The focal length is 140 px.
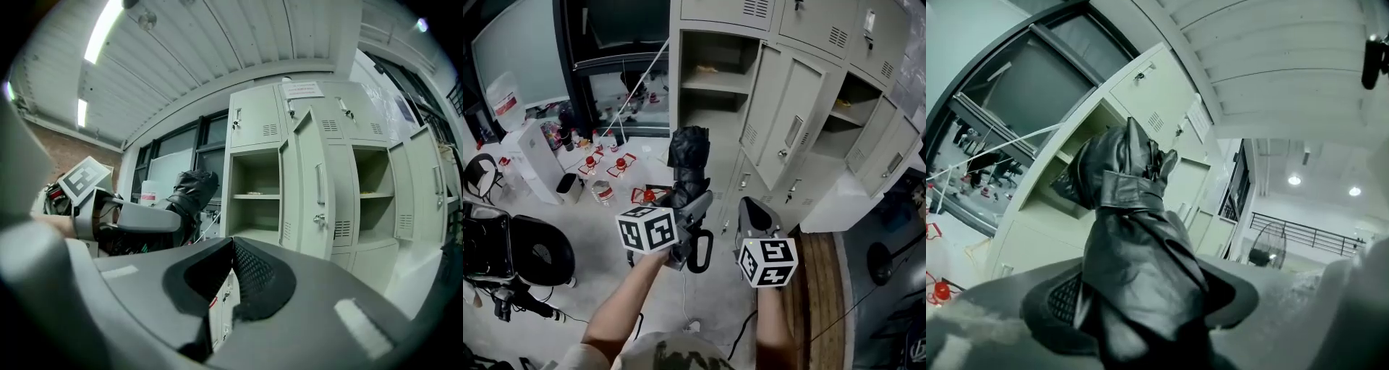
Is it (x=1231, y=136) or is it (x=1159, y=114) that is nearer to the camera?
(x=1159, y=114)

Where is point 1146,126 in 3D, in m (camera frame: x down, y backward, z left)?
(-0.222, -0.489, 0.039)

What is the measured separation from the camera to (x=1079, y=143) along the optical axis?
658 millimetres

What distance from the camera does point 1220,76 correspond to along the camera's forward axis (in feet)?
3.801

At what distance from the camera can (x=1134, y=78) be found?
16.40 inches

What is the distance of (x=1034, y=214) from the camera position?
29.2 centimetres

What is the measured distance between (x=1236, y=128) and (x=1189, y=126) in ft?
3.339

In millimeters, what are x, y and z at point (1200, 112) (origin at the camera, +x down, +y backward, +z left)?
(-413, -728, -260)

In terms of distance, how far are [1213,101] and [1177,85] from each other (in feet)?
3.369

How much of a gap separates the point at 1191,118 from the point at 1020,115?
1172 millimetres

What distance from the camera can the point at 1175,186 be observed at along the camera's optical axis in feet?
1.399

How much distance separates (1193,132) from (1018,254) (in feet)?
2.879

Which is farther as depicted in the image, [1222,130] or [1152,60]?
[1222,130]

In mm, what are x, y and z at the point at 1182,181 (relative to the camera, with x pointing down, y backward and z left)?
(-11, -427, -81)

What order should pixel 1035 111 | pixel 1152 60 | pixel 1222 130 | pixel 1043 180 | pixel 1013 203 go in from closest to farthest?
pixel 1013 203
pixel 1152 60
pixel 1043 180
pixel 1035 111
pixel 1222 130

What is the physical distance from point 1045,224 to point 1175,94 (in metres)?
0.731

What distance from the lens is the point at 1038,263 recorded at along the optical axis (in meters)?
0.280

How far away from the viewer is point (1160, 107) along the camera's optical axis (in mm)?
522

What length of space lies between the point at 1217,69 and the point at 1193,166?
138.2cm

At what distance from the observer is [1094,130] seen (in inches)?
26.25

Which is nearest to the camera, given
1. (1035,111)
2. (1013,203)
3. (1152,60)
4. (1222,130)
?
(1013,203)

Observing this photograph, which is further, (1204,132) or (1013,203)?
(1204,132)

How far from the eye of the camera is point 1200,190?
0.395 metres
